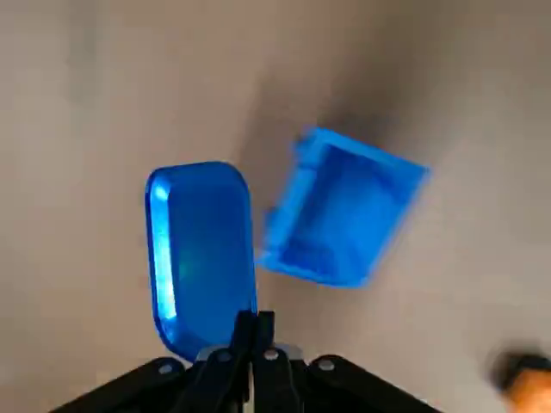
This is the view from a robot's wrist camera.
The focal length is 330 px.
Work out how far the small blue tray seen at x=349, y=194 is from the camera's viewpoint. ~387mm
Does the width of the small blue tray seen at x=349, y=194 exceed 200mm? no
